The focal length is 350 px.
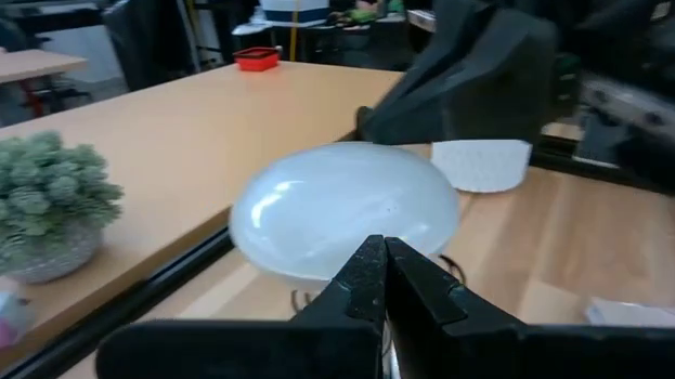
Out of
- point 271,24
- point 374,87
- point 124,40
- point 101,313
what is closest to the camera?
point 101,313

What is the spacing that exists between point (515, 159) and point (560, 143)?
0.459 ft

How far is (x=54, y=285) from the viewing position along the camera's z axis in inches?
13.72

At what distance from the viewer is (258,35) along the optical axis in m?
2.417

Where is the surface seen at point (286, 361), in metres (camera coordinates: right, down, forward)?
(-0.005, 0.017, 0.035)

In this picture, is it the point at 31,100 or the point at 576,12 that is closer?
the point at 576,12

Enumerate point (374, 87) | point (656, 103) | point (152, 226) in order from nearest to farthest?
point (656, 103)
point (152, 226)
point (374, 87)

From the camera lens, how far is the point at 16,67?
169.8 centimetres

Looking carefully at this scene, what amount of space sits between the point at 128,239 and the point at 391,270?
1.351 ft

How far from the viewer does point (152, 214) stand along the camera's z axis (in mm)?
448

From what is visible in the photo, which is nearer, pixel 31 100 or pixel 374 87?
pixel 374 87

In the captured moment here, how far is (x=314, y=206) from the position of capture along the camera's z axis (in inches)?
5.84

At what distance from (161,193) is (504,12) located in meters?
0.479

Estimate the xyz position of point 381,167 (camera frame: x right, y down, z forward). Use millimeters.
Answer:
(20, -10, 156)

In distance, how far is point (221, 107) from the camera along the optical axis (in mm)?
820

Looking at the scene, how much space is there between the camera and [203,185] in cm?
50.7

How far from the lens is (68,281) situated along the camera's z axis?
35.3 centimetres

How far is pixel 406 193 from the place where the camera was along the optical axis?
151 mm

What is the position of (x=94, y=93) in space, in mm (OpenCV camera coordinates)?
(-2282, -901, 3299)

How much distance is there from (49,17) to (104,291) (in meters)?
3.156

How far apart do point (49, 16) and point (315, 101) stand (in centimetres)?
284.3

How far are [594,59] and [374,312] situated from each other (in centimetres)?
14.3

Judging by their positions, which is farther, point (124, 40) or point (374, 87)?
point (124, 40)
